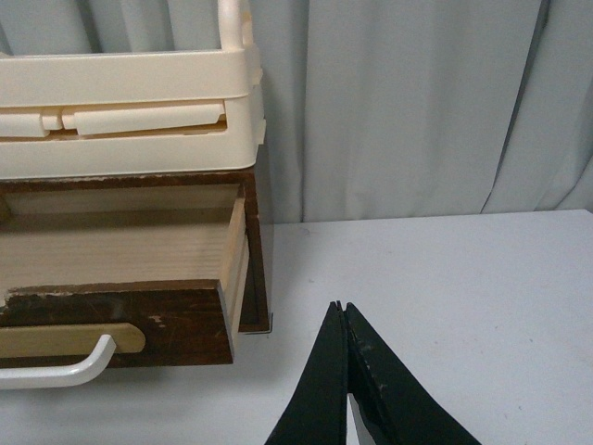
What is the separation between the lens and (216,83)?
31.7 cm

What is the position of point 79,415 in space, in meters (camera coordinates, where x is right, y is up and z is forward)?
(-0.225, -0.195, 0.377)

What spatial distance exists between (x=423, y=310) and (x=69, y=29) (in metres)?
0.613

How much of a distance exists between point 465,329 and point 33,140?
520 millimetres

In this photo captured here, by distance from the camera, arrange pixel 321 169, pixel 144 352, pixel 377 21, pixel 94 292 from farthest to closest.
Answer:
pixel 321 169
pixel 377 21
pixel 144 352
pixel 94 292

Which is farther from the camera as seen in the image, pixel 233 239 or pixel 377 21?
pixel 377 21

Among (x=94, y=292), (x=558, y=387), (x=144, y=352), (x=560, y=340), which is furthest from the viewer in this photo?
(x=560, y=340)

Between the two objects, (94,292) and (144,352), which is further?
(144,352)

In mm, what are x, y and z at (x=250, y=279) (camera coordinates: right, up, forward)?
(-52, -60, 419)

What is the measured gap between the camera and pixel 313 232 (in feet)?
2.210

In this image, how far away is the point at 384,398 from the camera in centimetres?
6.5

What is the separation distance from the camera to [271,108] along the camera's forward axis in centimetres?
57.8

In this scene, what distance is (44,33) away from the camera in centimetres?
49.4

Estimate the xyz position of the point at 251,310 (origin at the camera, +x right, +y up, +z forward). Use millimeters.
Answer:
(-54, -100, 444)

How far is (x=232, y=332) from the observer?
275mm

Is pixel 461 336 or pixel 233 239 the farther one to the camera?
pixel 461 336

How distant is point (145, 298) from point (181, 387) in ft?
0.687

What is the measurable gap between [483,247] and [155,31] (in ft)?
1.984

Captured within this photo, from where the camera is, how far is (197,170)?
35.0 cm

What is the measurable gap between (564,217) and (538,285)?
0.804 feet

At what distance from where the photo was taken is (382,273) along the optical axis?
0.567 metres

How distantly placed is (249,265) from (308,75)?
0.307 metres

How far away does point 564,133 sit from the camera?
607 mm
